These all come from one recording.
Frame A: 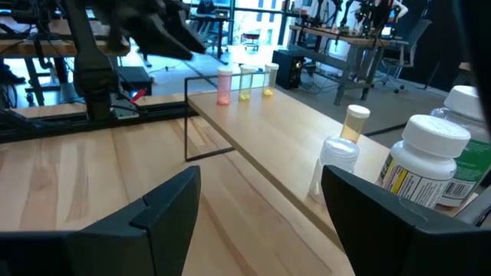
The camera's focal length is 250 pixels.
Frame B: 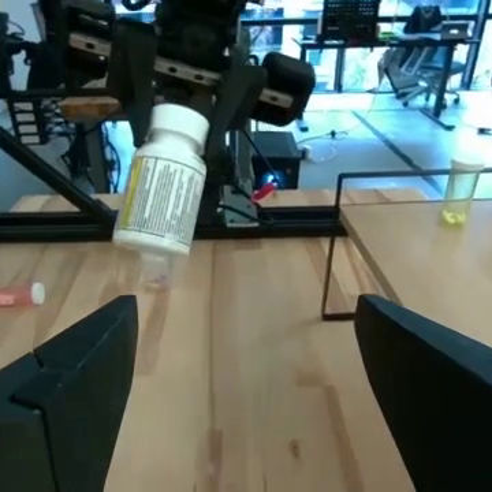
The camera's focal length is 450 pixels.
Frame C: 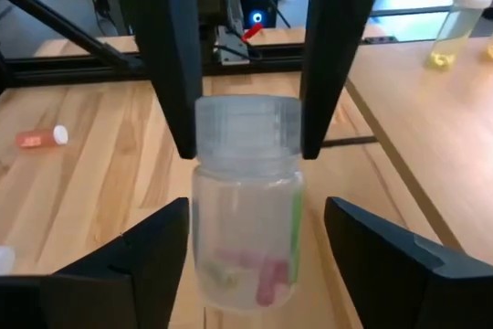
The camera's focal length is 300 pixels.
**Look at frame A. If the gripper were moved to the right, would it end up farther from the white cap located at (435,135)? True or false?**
false

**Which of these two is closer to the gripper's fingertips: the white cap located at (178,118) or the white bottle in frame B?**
the white bottle

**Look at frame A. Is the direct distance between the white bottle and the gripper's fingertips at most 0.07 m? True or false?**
false

